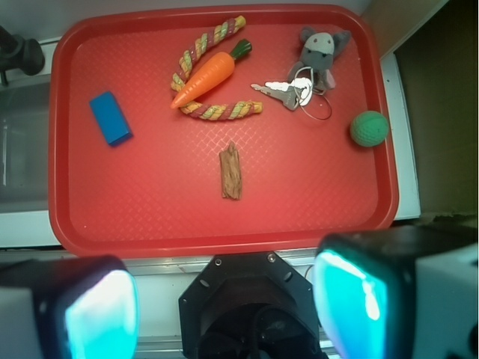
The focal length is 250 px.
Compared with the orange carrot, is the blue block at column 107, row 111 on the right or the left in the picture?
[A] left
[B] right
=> A
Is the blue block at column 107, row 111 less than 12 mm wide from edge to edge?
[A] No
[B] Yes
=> A
